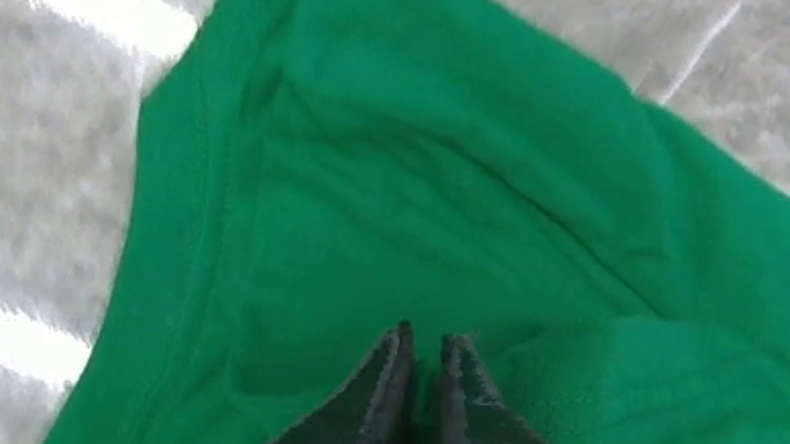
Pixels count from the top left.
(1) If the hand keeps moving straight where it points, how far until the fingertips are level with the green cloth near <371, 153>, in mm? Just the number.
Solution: 78
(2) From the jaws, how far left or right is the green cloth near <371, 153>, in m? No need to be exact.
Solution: left 0.02
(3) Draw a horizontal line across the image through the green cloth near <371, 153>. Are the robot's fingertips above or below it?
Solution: below
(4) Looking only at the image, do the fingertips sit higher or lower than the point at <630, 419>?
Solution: higher
